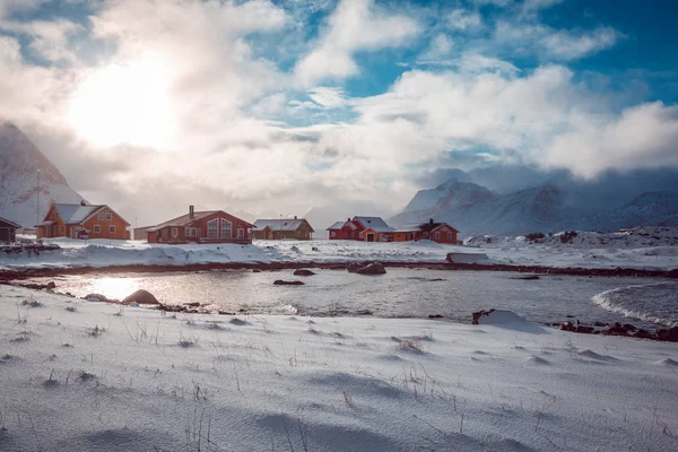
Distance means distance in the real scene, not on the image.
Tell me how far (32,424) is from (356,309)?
11.0m

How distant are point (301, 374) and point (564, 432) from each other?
8.03 feet

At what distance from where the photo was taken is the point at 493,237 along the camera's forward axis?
74.6m

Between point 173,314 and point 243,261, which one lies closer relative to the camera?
point 173,314

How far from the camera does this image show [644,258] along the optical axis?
35.3 metres

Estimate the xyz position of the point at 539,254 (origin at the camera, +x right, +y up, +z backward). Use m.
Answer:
(20.41, -2.93, -41.09)

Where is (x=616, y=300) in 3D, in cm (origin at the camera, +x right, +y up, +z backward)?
(1023, -273, -1490)

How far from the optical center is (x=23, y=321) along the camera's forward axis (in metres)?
6.31

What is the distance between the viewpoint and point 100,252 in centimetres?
2892

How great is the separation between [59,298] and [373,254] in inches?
1258

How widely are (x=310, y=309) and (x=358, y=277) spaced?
11601mm

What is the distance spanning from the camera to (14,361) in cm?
418

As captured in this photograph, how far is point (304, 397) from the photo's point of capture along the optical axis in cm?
366

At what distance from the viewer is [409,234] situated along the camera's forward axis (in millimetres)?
75312

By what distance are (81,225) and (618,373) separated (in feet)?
197

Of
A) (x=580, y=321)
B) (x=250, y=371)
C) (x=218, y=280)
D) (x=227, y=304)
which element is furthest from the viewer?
(x=218, y=280)

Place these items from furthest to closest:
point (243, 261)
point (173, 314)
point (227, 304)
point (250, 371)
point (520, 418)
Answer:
point (243, 261), point (227, 304), point (173, 314), point (250, 371), point (520, 418)

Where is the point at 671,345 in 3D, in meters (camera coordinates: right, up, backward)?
(6.57, -2.35, -7.97)

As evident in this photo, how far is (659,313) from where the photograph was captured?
41.2 feet

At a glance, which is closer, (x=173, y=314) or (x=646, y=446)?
(x=646, y=446)

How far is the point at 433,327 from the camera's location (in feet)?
29.1

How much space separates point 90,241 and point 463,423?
2073 inches

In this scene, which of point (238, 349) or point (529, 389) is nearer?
point (529, 389)
